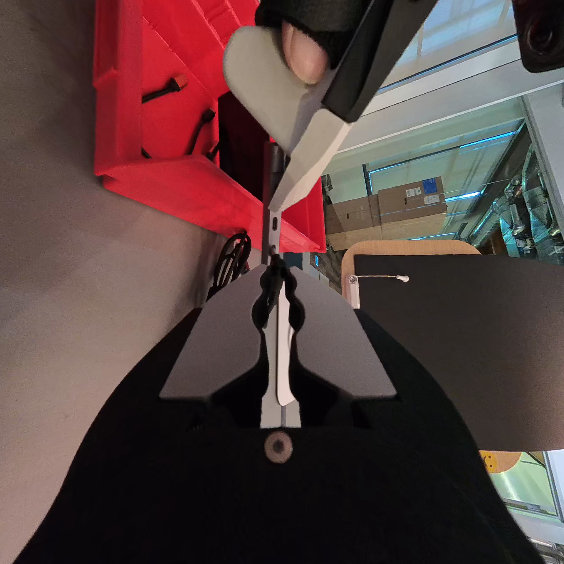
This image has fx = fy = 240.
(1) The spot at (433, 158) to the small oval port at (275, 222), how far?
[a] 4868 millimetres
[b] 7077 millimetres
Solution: [a] 4868 millimetres
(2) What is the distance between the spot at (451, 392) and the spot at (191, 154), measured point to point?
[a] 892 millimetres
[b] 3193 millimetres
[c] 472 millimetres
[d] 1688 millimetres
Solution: [c] 472 millimetres
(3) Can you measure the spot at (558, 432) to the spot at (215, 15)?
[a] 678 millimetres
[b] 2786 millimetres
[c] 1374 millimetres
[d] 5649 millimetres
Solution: [a] 678 millimetres
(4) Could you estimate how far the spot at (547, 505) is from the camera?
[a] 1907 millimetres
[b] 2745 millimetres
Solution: [b] 2745 millimetres
